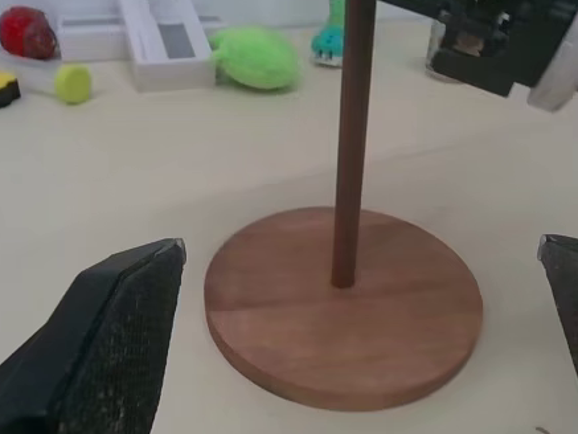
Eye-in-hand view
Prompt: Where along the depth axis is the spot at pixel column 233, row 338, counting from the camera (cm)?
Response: 22.7 cm.

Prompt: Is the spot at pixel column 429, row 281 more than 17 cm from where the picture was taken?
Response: Yes.

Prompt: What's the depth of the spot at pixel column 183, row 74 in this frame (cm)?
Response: 51.5 cm.

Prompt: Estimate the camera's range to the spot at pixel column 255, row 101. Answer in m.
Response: 0.495 m.

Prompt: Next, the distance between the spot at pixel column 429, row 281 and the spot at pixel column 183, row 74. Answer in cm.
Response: 35.5 cm.

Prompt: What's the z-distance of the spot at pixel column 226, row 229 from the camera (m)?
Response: 0.317 m.

